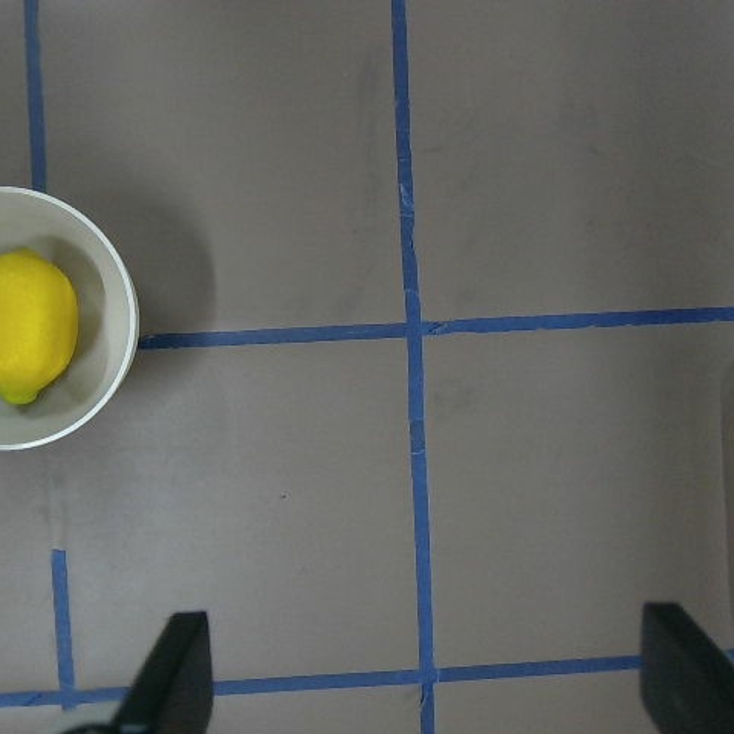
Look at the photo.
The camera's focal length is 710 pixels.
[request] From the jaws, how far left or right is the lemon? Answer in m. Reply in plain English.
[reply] Taken left-right from the claw, the lemon is located 0.217 m left.
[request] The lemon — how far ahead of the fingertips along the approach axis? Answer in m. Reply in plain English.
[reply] Along the gripper's pointing direction, the lemon lies ahead of the fingertips by 0.262 m.
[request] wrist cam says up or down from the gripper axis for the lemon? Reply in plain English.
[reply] To face the lemon head-on, the arm should shift in its camera frame up.
